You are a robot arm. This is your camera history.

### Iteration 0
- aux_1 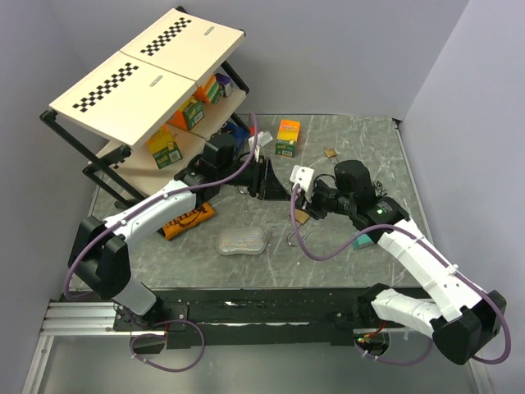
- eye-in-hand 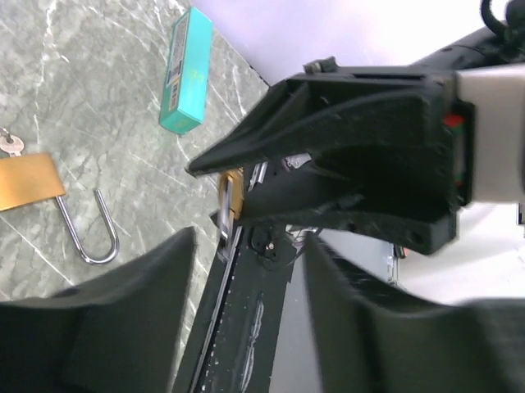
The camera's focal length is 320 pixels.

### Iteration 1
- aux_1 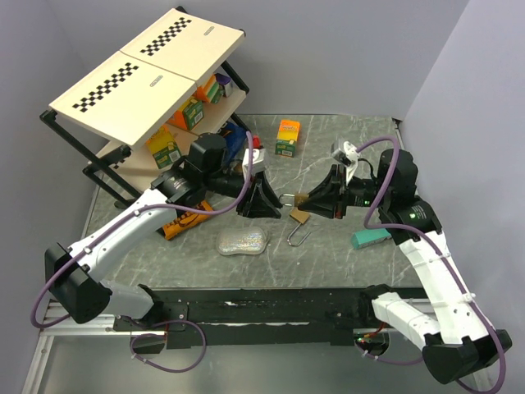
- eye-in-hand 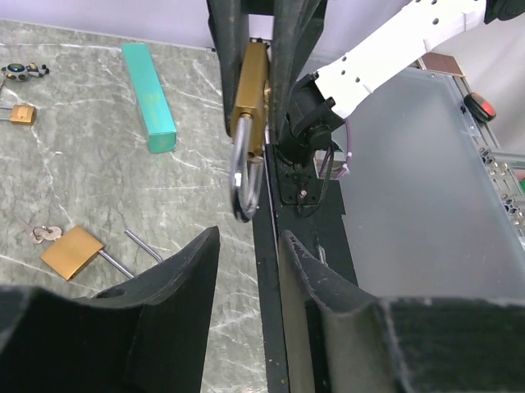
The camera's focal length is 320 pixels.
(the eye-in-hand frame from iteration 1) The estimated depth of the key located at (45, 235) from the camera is 395 mm.
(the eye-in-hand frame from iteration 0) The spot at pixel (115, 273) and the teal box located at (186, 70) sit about 395 mm from each other.
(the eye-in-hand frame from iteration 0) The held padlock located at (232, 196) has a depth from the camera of 173 mm.
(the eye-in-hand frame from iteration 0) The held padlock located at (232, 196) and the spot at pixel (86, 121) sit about 278 mm from each other.
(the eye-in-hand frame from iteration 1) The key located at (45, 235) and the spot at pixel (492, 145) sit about 896 mm from each other.
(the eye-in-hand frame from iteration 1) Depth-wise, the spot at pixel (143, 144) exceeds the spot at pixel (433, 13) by 139 mm.
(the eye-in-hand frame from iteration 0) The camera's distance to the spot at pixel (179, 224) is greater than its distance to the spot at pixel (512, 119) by 302 mm.
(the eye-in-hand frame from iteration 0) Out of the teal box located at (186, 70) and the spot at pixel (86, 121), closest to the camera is the spot at pixel (86, 121).
